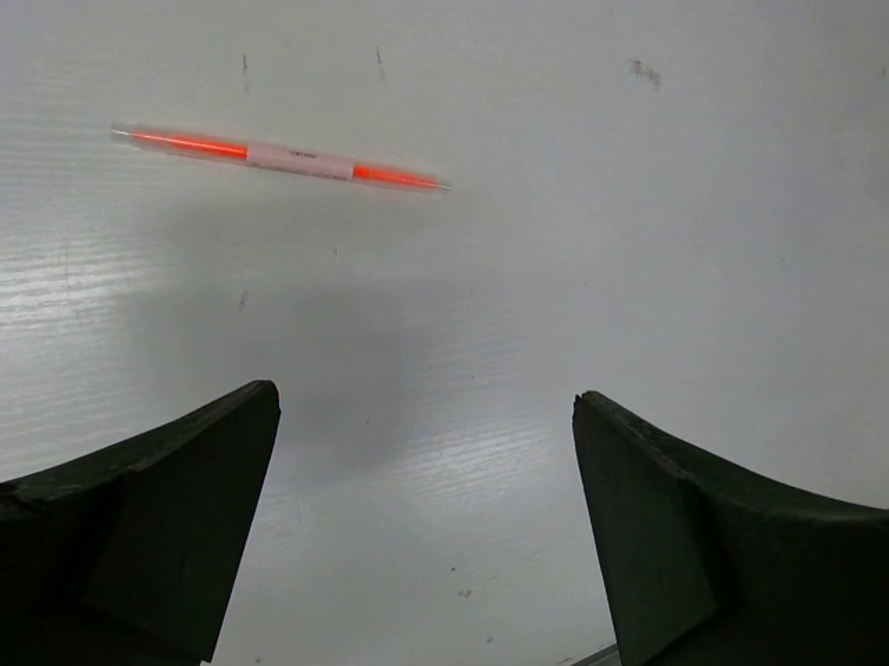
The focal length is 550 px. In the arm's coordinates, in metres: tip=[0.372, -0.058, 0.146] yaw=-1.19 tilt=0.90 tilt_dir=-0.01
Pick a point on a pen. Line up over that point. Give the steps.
Pen: at (264, 156)
Where the gripper would land: (316, 353)
Offset right in the picture ≈ -0.024 m
Offset up in the picture ≈ 0.090 m
Picture right, in the arm's axes = (cos(yaw), sin(yaw)) = (cos(-1.19), sin(-1.19)) = (0.372, -0.928)
Picture up, in the arm's axes = (-sin(yaw), cos(yaw)) = (0.928, 0.372)
Move = offset right × picture right + offset up × picture up = -0.024 × (0.372, -0.928) + 0.090 × (0.928, 0.372) = (0.075, 0.056) m
Target = tip + move = (0.372, -0.058) + (0.075, 0.056) = (0.447, -0.002) m
Length of the move = √(0.075² + 0.056²) = 0.094 m
Lined up already (within 0.02 m)? 0.094 ≥ 0.02, so no
